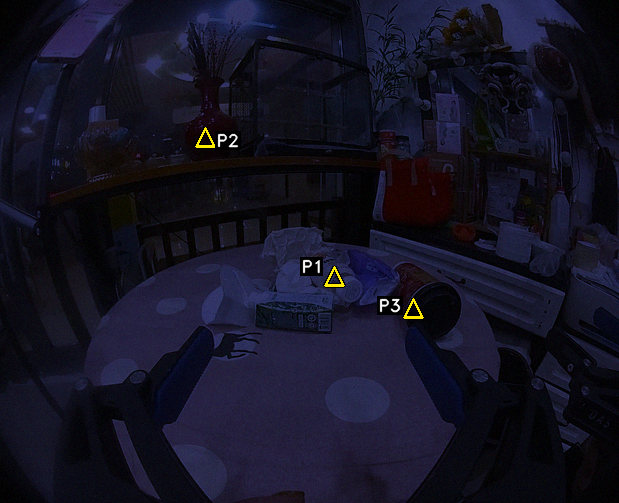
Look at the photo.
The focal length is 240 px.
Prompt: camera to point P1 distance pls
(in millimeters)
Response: 381

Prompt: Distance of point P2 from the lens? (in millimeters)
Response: 769

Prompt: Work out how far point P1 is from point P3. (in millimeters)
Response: 136

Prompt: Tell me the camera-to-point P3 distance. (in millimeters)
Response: 300

